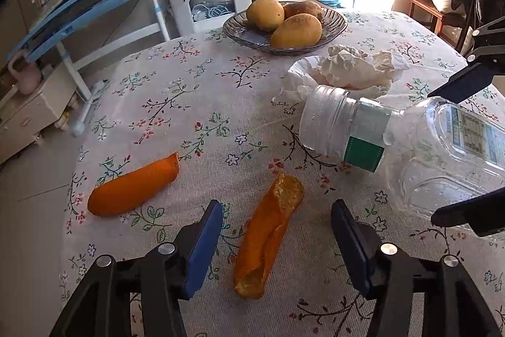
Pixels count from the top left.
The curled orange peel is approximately two centimetres in width.
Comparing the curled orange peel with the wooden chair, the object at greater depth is the wooden chair.
